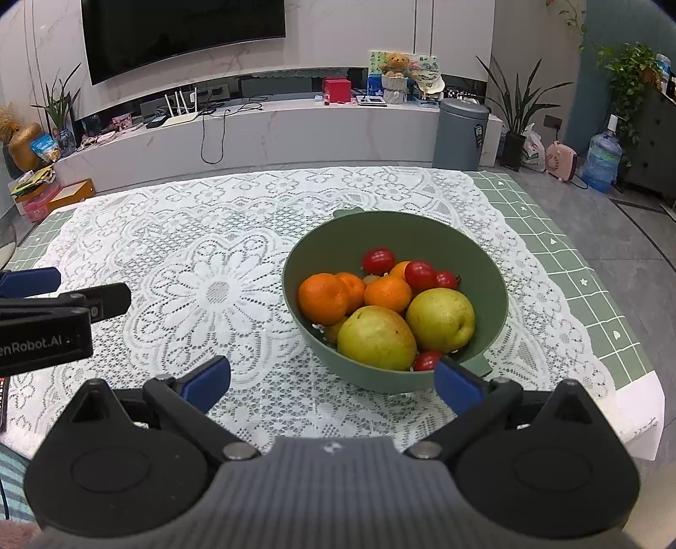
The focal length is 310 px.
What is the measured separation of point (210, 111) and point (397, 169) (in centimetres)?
138.3

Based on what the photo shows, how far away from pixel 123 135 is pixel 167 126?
35.3 cm

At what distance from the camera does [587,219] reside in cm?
126.8

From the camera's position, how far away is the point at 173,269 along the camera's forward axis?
39.0cm

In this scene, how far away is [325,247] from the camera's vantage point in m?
0.318

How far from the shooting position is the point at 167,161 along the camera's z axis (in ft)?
4.866

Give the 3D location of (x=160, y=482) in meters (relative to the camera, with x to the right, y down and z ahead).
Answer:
(-0.031, 0.035, 0.042)

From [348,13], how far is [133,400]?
1.852 meters

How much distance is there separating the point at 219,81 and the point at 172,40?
0.395 meters

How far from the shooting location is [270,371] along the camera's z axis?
285mm

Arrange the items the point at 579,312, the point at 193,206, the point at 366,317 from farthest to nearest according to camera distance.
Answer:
the point at 193,206
the point at 579,312
the point at 366,317

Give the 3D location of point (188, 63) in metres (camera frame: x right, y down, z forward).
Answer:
(-0.807, -1.237, 1.310)

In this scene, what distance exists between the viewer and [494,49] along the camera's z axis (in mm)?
1294

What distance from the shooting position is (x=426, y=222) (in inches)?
12.58

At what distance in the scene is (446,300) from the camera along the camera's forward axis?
261 mm

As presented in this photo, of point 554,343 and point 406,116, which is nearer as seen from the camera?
point 554,343

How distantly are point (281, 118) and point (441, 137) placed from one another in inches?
31.41

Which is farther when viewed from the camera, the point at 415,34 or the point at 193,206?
the point at 415,34

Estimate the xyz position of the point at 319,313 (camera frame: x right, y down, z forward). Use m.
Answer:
(-0.012, 0.025, 0.274)

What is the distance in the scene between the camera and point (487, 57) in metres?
1.348

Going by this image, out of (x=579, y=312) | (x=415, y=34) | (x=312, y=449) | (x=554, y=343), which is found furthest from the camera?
(x=415, y=34)

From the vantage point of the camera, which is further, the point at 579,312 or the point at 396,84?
the point at 396,84

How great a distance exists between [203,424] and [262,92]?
192.6cm
